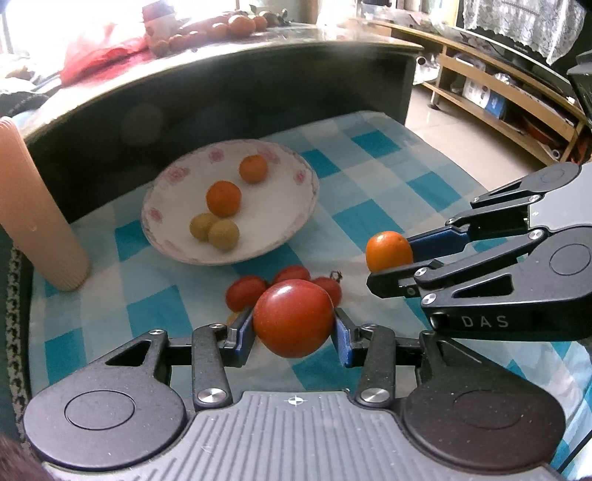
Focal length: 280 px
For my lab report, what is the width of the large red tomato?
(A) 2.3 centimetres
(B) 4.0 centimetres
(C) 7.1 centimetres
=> (B)
